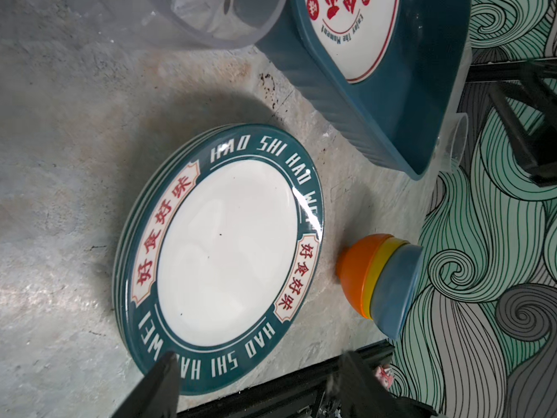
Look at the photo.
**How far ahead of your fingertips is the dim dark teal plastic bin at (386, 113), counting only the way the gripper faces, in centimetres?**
36.2

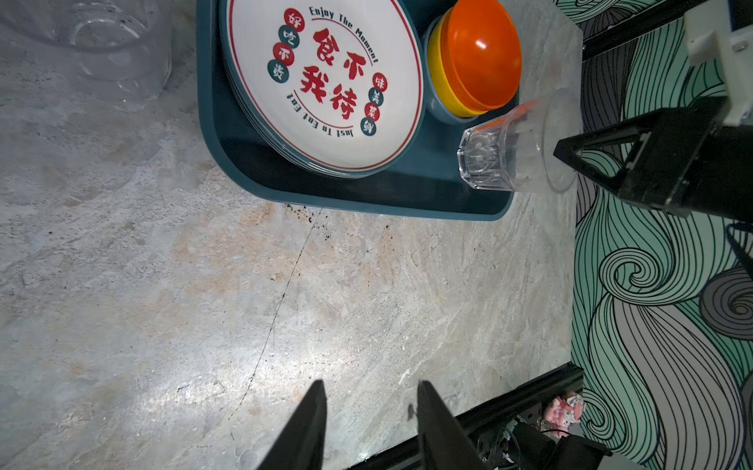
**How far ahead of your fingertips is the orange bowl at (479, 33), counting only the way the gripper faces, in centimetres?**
30.9

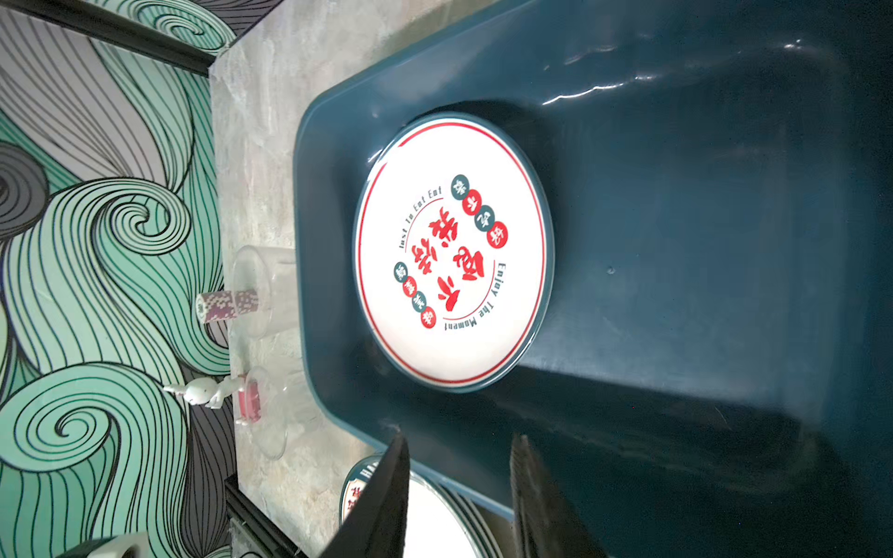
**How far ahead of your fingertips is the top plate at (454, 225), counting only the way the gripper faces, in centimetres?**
17.2

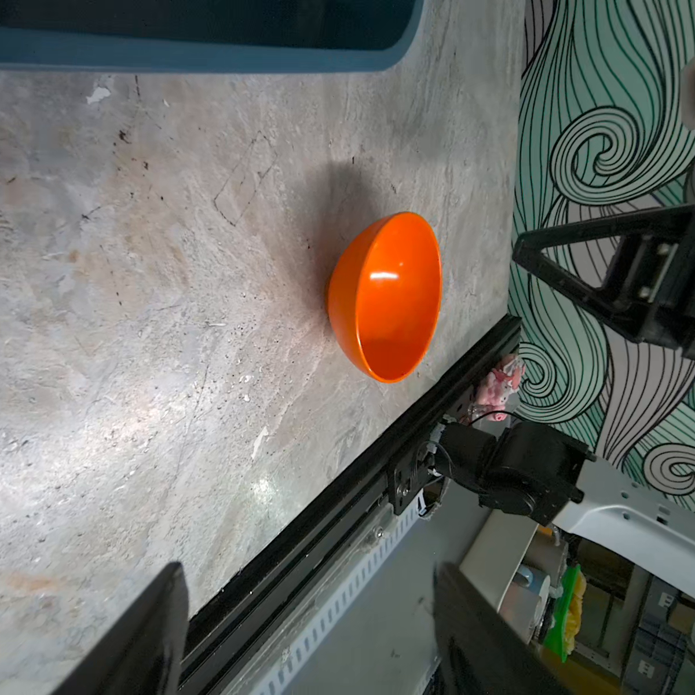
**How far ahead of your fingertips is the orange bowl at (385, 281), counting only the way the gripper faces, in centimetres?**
24.9

